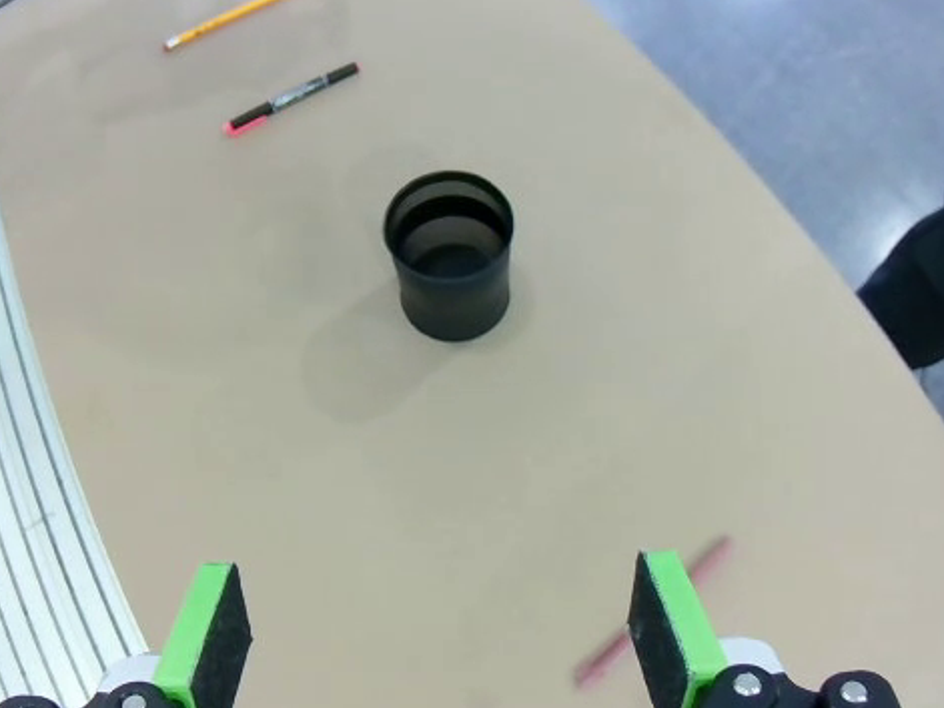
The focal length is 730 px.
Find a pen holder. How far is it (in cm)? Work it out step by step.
Pixel: (447, 229)
Endpoints: (447, 171), (447, 339)
Size in pixels = 339 − 171 = 168 px
Actual size ≈ 12.0 cm
Depth = focal length × actual size / size in pixels = 730 × 12.0 / 168 = 52.1 cm
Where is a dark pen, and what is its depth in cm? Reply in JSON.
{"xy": [251, 119], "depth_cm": 61.4}
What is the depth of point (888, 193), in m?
1.606
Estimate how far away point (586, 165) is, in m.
0.576
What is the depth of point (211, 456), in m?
0.514
